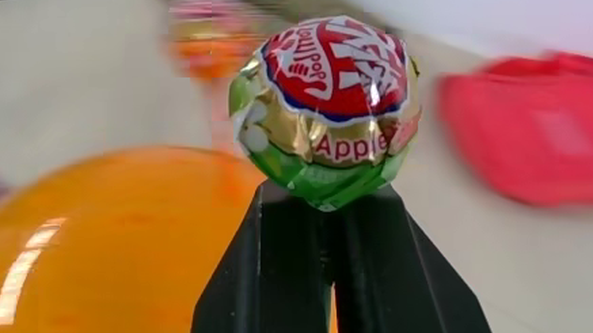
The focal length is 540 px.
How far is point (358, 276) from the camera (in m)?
0.07
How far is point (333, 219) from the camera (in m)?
0.08
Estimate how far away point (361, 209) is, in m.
0.07
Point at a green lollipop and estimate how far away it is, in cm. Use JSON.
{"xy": [326, 109], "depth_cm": 6.8}
